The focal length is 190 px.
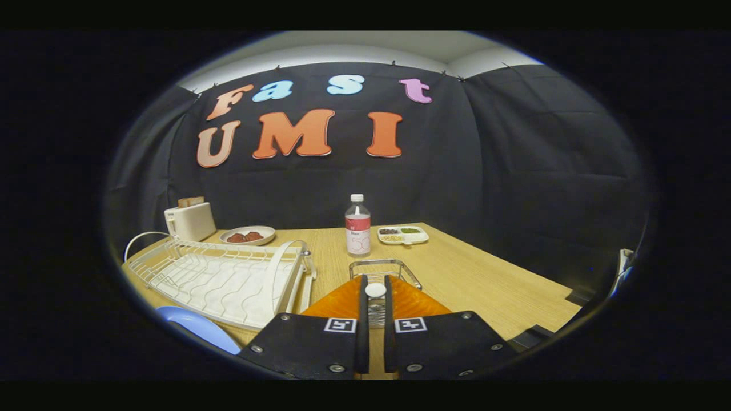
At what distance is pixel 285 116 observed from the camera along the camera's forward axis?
0.62m

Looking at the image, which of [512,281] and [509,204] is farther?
[509,204]

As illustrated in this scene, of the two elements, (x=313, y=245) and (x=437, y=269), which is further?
(x=313, y=245)

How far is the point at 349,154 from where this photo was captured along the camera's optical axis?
2.315 ft

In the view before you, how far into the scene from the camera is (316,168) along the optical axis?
69.3 cm

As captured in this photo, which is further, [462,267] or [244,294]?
[462,267]

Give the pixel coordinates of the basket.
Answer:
[384,269]

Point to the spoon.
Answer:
(374,290)

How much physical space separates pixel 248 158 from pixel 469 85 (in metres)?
1.21

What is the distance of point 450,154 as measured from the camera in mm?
787

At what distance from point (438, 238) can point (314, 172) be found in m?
0.53

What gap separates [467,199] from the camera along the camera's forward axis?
0.85 m

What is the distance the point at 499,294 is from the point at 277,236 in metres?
0.66

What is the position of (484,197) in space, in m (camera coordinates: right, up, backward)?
(0.599, 0.095, -0.842)

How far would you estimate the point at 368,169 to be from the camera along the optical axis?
0.73 metres

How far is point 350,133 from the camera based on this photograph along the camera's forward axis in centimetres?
68.8

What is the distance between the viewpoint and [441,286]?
296 mm

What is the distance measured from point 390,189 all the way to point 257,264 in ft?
1.94

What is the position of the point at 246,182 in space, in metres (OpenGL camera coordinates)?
(-0.504, 0.143, -0.647)
